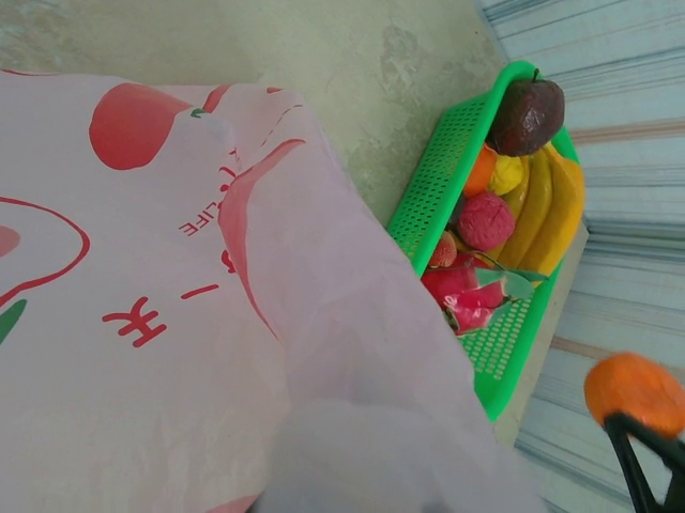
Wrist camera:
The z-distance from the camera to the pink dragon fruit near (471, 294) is 0.433 m.
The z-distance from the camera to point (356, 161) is 0.434 m.
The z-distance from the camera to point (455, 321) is 0.438 m.
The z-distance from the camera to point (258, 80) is 0.353 m.
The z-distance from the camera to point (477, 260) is 0.458 m.
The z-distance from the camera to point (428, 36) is 0.484 m.
